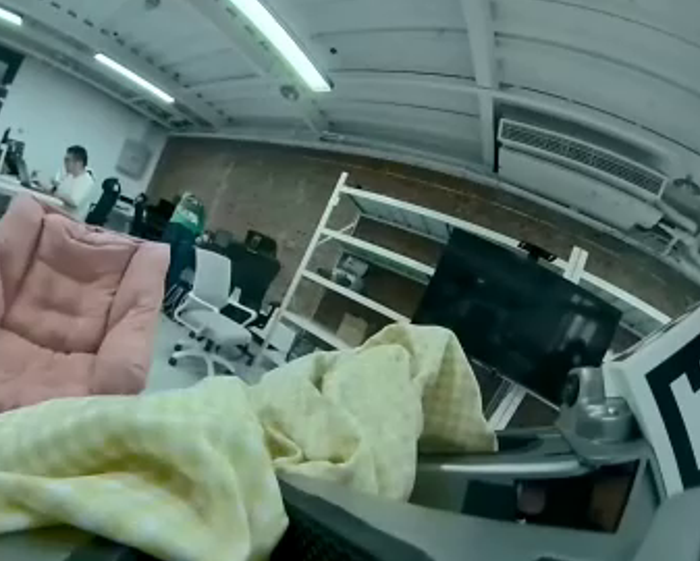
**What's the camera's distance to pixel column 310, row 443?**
110 millimeters

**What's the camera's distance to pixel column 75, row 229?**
844 millimeters

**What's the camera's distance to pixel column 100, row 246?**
897 millimeters

